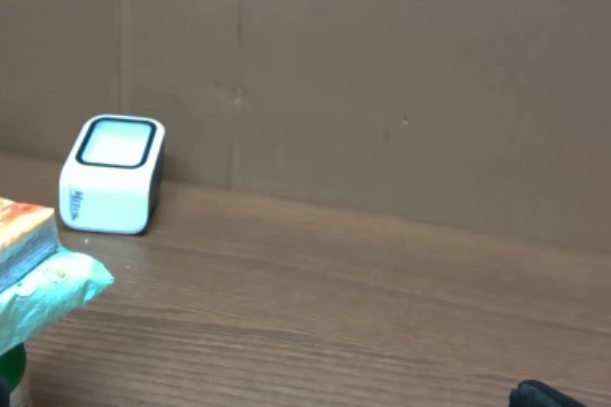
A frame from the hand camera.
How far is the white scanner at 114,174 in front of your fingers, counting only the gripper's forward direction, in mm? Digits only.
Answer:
405
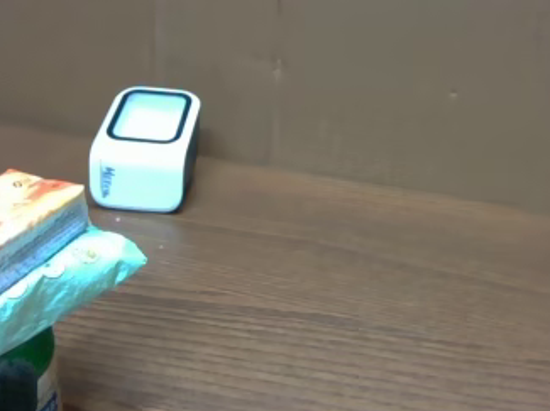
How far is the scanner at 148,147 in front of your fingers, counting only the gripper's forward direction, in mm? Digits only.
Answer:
407
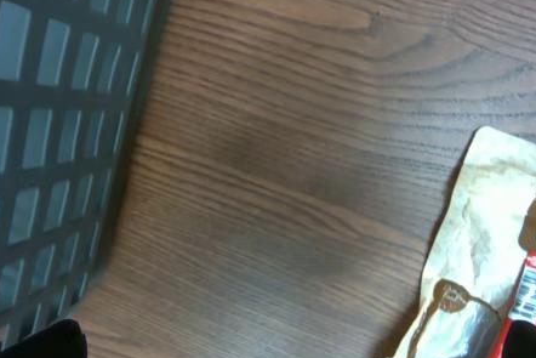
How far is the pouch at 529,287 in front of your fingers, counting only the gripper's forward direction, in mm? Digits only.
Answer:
115
